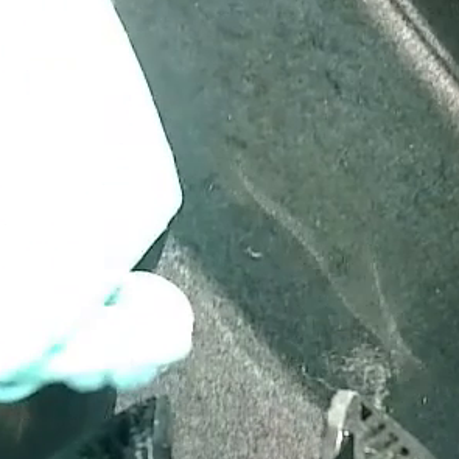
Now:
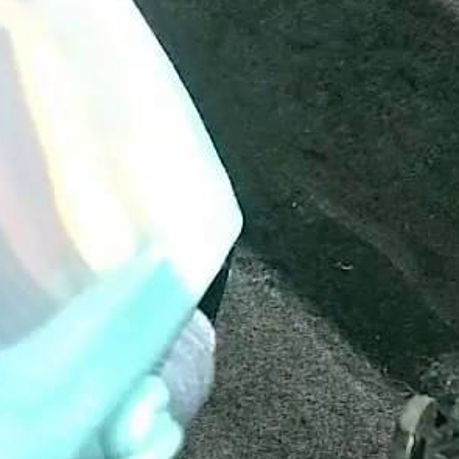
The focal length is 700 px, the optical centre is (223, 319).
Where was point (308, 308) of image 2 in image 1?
[215, 289]
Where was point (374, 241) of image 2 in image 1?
[285, 233]
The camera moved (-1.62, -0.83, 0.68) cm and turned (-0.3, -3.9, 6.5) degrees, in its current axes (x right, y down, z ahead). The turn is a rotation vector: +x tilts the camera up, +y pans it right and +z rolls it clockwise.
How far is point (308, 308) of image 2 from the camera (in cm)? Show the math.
In image 1: (215, 289)
Lens distortion: small
Without the rotation = (215, 289) rotated by (0.3, 3.9, -6.5) degrees = (259, 284)
Parallax in x = 259 - 308 = -49 px
Pixels from centre = 259 - 223 = 36 px
Depth = (focal length * move right - pixels from centre * move ahead) / parallax = (700 * (-1.62) - 36 * 0.68) / (-49) = (-1134 - 24.48) / (-49) = -1158.48 / (-49) = 23.6 cm
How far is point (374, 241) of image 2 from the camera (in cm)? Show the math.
In image 1: (285, 233)
Lens distortion: small
Without the rotation = (285, 233) rotated by (0.3, 3.9, -6.5) degrees = (323, 219)
Parallax in x = 323 - 374 = -51 px
Pixels from centre = 323 - 223 = 100 px
Depth = (focal length * move right - pixels from centre * move ahead) / parallax = (700 * (-1.62) - 100 * 0.68) / (-51) = (-1134 - 68) / (-51) = -1202 / (-51) = 23.6 cm
